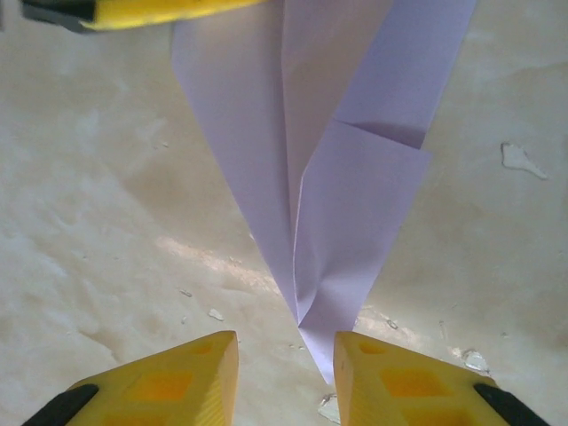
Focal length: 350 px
Seen from the camera, point (182, 150) lies at a depth of 13.7cm.
The range from the camera to point (31, 78) is 14.7cm.
The paper at (337, 195) lies at a distance from point (493, 248) of about 5.5cm.
Along the camera's viewing axis, the paper at (337, 195) is 12.6cm out.
